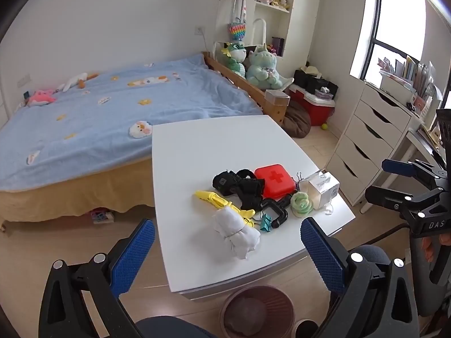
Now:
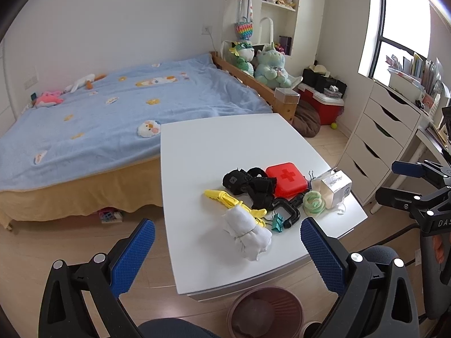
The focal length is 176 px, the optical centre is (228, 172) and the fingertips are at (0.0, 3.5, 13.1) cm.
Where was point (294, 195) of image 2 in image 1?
[282, 196]
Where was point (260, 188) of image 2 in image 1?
[248, 189]
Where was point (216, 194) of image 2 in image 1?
[207, 195]
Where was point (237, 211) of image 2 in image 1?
[227, 212]
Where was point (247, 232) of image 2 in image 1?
[236, 231]
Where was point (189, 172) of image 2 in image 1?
[180, 173]
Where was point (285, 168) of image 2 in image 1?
[274, 170]
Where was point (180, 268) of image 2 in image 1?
[172, 267]
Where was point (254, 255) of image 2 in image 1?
[243, 254]
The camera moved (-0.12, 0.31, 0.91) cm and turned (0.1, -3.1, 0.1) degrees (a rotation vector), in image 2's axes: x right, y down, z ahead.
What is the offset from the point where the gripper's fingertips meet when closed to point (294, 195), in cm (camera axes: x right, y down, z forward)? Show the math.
In image 1: (282, 196)
Lens distortion: small
With the camera's turn undone = (282, 196) rotated by (-0.1, 3.1, -0.1) degrees = (293, 197)
Shift in y = 197 - 195 = 2 px, too small to triangulate
Depth ≈ 27.3 cm
Right of the camera ≈ 10.9 cm
Down from the camera ≈ 3.9 cm
Offset = (right, down, depth) - fingertips = (10.9, 3.9, 27.3) - (0.0, 3.5, 13.1) = (10.9, 0.4, 14.2) cm
Between the fingers? no
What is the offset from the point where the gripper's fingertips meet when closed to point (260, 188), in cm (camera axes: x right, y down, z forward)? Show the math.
In image 1: (248, 189)
Lens distortion: small
With the camera's turn undone = (248, 189) rotated by (-0.1, 3.1, -0.1) degrees = (258, 189)
Shift in x = 258 - 260 = -2 px, too small to triangulate
Depth ≈ 24.7 cm
Right of the camera = (x - centre x) × depth / focal length = (260 - 228) × 24.7 / 176 = 4.5 cm
Down from the camera = (y - centre y) × depth / focal length = (188 - 172) × 24.7 / 176 = 2.2 cm
Offset = (right, down, depth) - fingertips = (4.5, 2.2, 24.7) - (0.0, 3.5, 13.1) = (4.5, -1.3, 11.6) cm
Between the fingers? no
